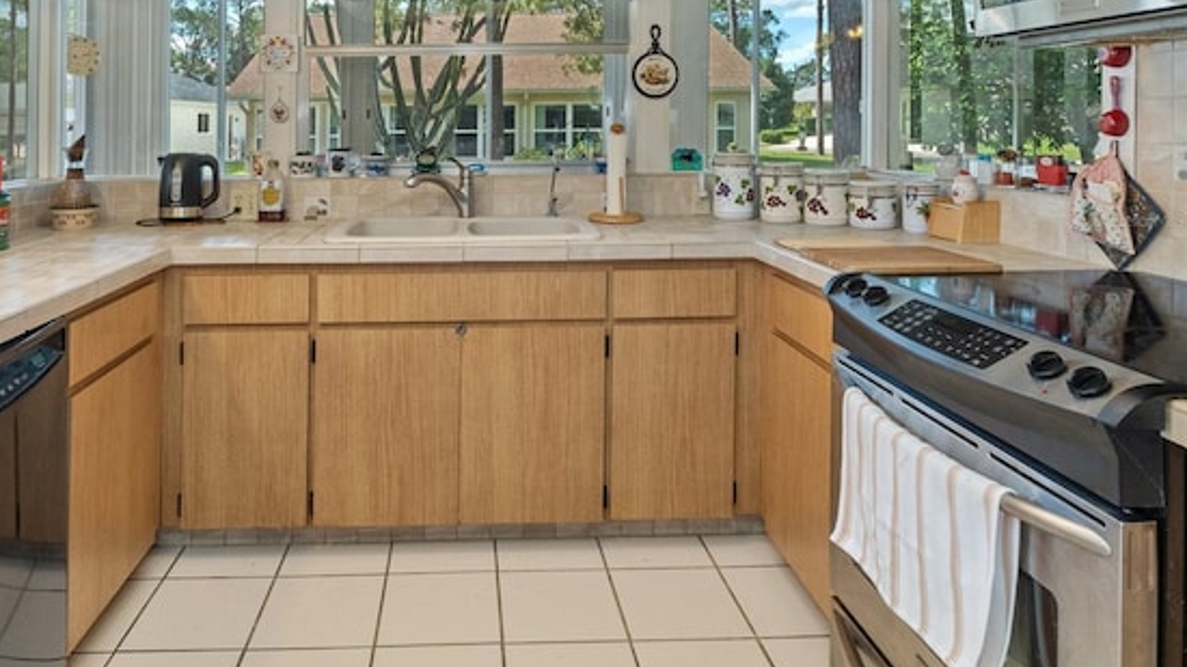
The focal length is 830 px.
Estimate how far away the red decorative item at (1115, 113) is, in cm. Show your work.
Endpoints: (1120, 77), (1105, 136)
Real size ≈ 13.9 cm
Size in the image = √((1120 - 1105)² + (136 - 77)²) = 61 px
Distance from the camera = focal length × real size / size in the image = 830 × 13.9 / 61 = 189.1 cm
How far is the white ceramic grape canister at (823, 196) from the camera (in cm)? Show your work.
Endpoints: (825, 167), (825, 226)
Real size ≈ 19.8 cm
Size in the image = 226 - 167 = 59 px
Distance from the camera = focal length × real size / size in the image = 830 × 19.8 / 59 = 278.5 cm
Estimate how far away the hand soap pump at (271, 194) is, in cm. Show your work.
Endpoints: (271, 158), (271, 222)
Real size ≈ 22.8 cm
Size in the image = 222 - 158 = 64 px
Distance from the camera = focal length × real size / size in the image = 830 × 22.8 / 64 = 295.7 cm
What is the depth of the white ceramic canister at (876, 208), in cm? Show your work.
Endpoints: (846, 204), (900, 204)
Real size ≈ 17.3 cm
Size in the image = 900 - 846 = 54 px
Distance from the camera = focal length × real size / size in the image = 830 × 17.3 / 54 = 265.9 cm
